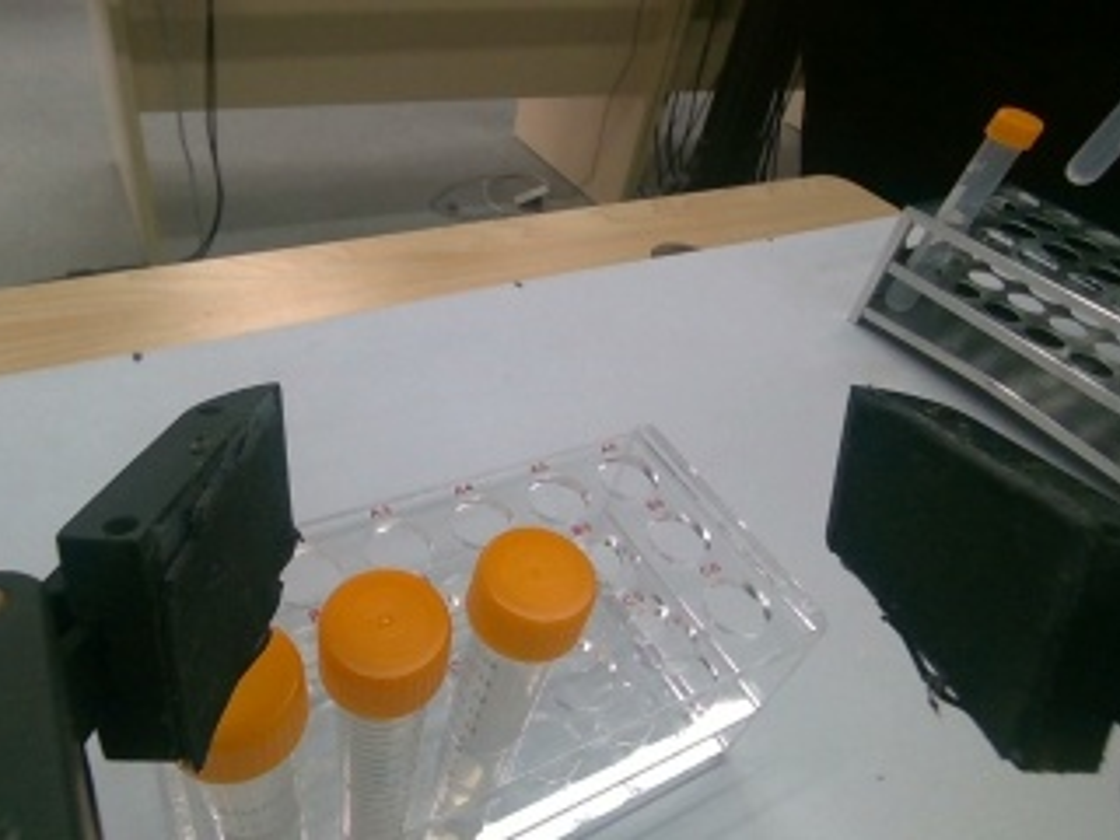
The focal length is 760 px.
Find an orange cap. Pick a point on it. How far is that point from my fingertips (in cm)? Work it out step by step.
Where the fingertips would meet: pixel (549, 433), depth ~ 11.2 cm
Orange cap: pixel (530, 589), depth ~ 12.4 cm
Forward = object depth - fingertip depth = 12.4 - 11.2 = 1.2 cm
Right of the fingertips ~ -0.2 cm
Down from the fingertips ~ 2.6 cm
Total distance = sqrt(forward**2 + right**2 + down**2) = sqrt(1.2**2 + (-0.2)**2 + 2.6**2) = 2.9 cm
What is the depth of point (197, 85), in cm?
133.8
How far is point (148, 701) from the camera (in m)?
0.07
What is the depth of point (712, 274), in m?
0.46
